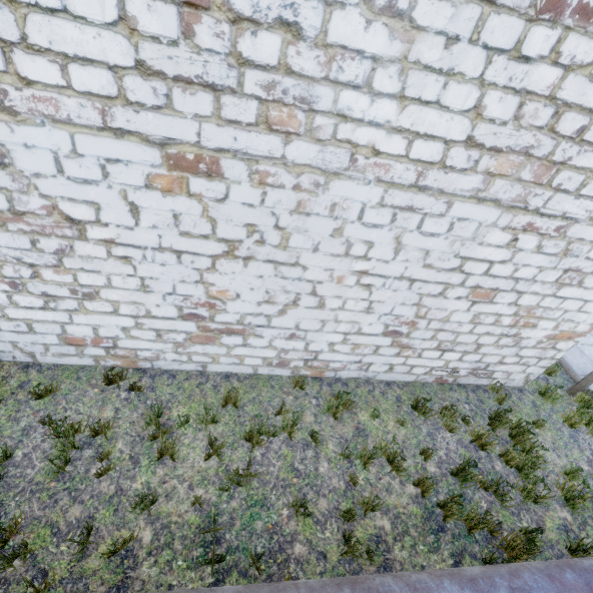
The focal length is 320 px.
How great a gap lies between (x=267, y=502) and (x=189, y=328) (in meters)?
2.56

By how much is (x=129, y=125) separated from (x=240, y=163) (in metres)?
1.04

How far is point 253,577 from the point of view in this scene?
3.68 m

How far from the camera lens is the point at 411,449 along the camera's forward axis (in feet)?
17.3

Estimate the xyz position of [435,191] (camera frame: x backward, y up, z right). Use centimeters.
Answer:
(-363, 119, 156)

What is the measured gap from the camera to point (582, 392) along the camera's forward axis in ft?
23.7

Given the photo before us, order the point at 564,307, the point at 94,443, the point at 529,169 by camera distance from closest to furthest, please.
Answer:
the point at 529,169 < the point at 94,443 < the point at 564,307

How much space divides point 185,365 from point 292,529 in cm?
279

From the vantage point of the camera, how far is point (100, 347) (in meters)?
4.79

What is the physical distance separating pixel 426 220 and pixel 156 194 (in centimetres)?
309

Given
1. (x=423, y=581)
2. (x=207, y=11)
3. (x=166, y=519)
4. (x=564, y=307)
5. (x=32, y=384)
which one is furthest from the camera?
(x=564, y=307)

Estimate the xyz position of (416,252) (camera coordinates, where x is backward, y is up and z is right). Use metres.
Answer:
(-4.19, 0.57, 1.55)

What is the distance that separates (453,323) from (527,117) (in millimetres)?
3017

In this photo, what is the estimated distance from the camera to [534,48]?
9.16 ft

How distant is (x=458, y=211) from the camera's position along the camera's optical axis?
3839 millimetres

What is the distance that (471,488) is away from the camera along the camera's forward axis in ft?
16.5

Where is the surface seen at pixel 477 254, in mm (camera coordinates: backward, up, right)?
(-4323, 563, 2409)

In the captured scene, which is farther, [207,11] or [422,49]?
[422,49]

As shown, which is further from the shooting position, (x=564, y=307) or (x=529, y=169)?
(x=564, y=307)

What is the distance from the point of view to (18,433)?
4.15m

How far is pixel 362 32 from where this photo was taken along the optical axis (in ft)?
8.47

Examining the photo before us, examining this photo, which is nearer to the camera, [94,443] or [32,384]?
[94,443]

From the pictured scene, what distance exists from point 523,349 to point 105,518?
6890 millimetres
